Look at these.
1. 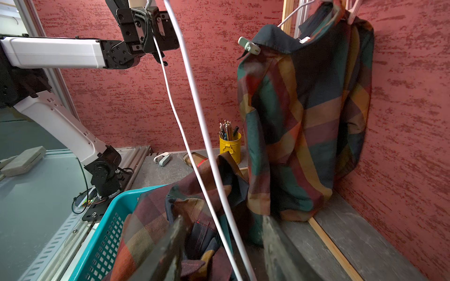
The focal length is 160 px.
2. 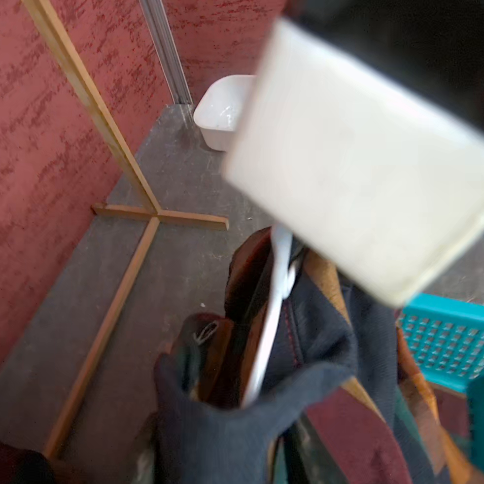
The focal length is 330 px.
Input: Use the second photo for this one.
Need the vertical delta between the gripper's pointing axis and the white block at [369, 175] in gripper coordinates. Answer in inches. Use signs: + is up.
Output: 3.0
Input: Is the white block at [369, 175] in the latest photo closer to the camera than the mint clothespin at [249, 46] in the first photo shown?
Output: Yes.
